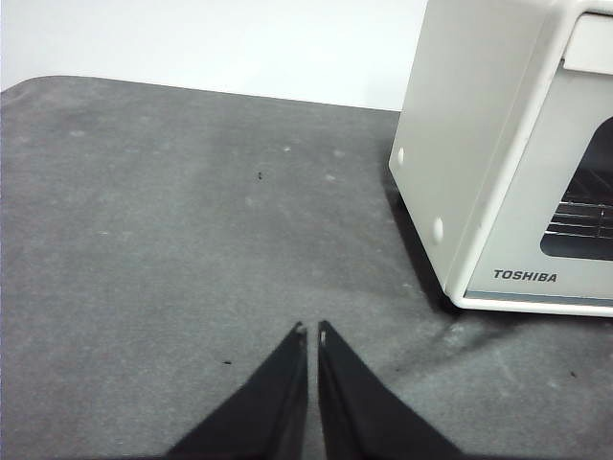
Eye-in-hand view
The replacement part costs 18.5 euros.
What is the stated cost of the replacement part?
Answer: The replacement part costs 18.5 euros.
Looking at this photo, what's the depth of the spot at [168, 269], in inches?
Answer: 12
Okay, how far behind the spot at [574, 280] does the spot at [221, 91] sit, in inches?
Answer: 16
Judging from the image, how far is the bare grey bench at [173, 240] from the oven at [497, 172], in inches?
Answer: 10
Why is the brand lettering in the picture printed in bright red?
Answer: The brand lettering is not bright red; it is dark.
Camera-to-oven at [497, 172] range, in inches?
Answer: 9
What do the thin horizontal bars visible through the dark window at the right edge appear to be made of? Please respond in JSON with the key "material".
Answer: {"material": "metal"}
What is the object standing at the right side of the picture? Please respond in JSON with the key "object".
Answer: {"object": "toaster oven"}
